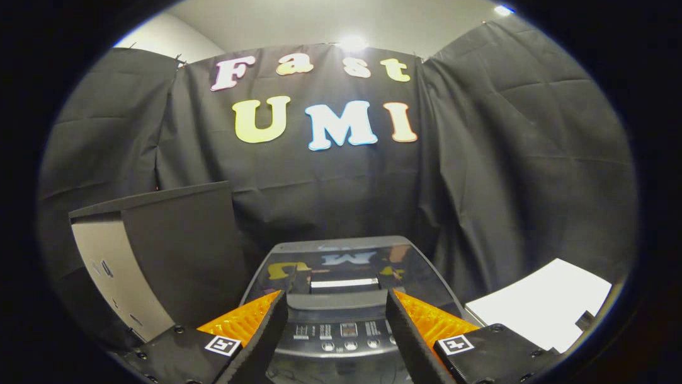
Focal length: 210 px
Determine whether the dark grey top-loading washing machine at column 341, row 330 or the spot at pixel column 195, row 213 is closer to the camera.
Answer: dark grey top-loading washing machine at column 341, row 330
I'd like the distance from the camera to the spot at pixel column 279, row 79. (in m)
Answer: 1.047
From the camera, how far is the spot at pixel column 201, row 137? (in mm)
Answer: 916
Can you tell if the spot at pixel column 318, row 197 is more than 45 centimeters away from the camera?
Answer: Yes.
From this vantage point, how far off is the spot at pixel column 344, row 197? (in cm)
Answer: 103.0
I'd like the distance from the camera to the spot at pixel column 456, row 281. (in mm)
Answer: 835
